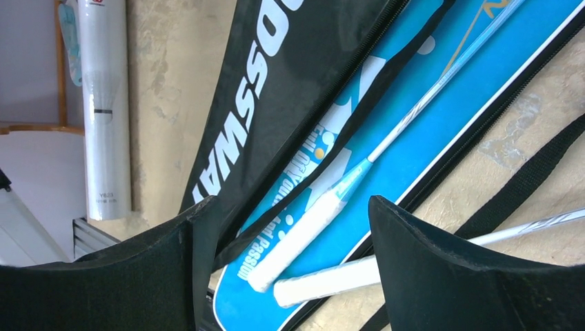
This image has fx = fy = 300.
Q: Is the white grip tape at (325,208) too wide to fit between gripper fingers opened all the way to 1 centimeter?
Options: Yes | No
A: Yes
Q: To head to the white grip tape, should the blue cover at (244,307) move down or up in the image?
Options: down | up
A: up
